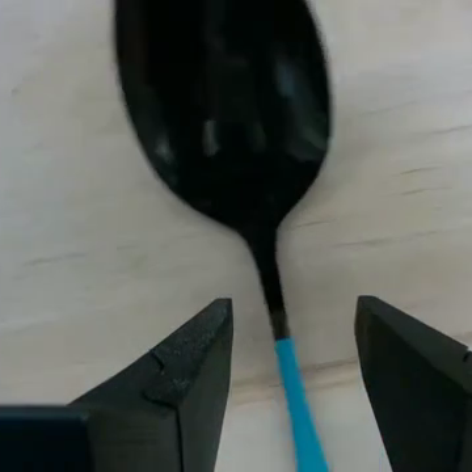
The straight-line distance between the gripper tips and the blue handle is 5 centimeters.
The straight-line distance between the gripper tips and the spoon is 6 centimeters.
